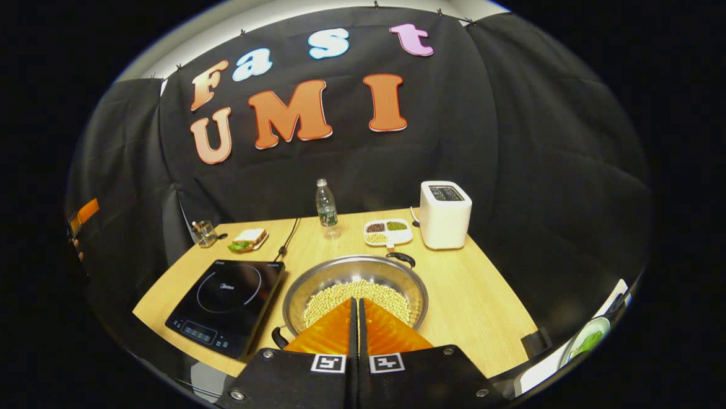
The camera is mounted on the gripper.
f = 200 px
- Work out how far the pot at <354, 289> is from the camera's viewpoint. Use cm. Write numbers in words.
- Forty-two centimetres
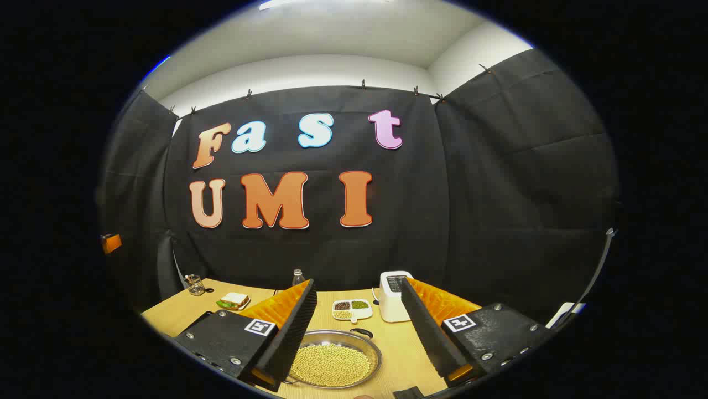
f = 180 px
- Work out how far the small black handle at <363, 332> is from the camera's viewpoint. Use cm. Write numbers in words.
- Forty-four centimetres
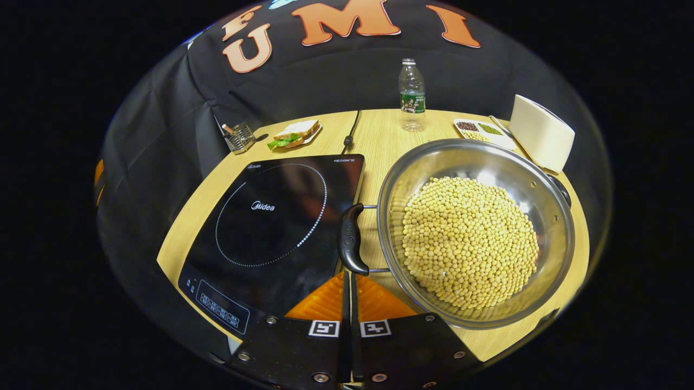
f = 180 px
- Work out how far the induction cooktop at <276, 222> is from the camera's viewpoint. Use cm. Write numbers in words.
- Twenty-one centimetres
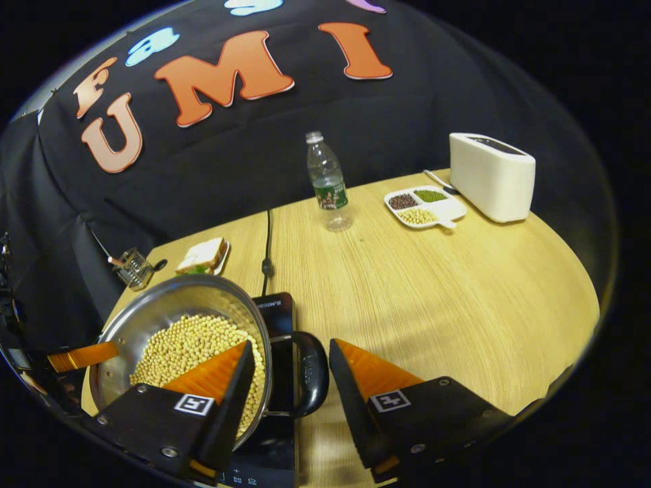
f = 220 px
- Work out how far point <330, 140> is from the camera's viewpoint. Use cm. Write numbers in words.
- Fifty-eight centimetres
